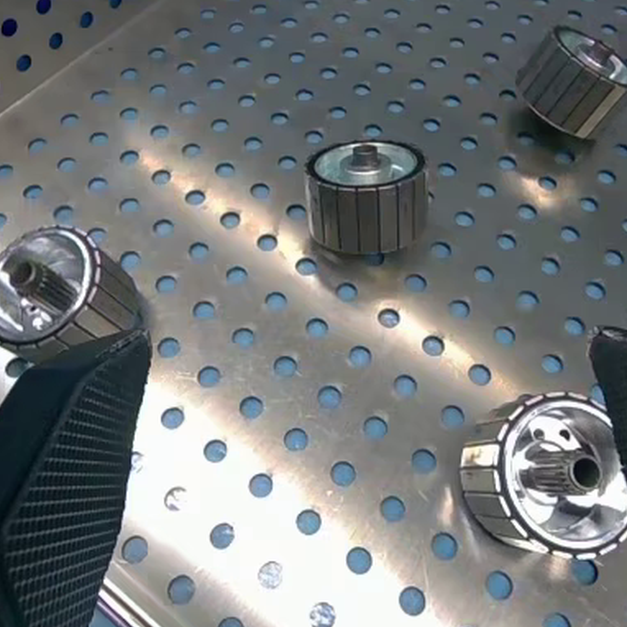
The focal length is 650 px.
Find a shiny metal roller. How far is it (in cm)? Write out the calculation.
Location: (573, 81)
Edge pixels: (535, 50), (614, 114)
Span in the image = √((614 − 535)² + (114 − 50)²) = 102 px
True span ≈ 3.7 cm
Depth = focal length × true span ÷ span in the image = 650 × 3.7 ÷ 102 = 23.6 cm
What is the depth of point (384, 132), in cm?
25.3
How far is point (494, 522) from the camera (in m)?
0.165
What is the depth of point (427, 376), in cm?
19.8
